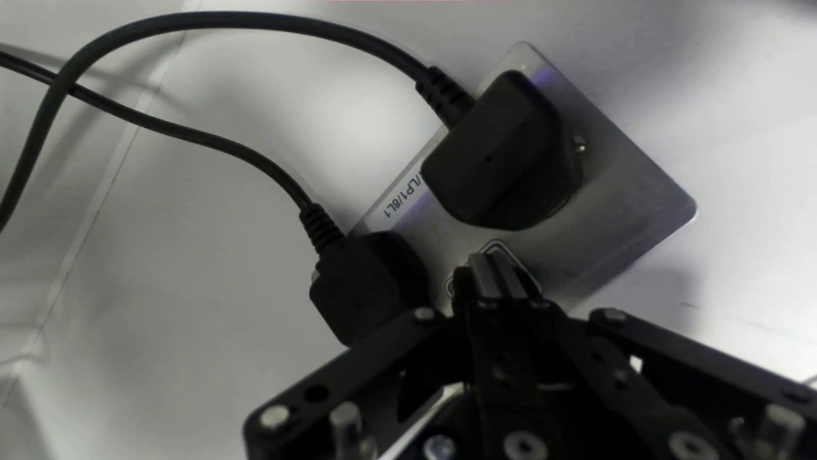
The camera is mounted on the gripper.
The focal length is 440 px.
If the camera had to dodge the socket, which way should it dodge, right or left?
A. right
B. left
B
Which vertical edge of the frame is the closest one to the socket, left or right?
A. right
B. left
A
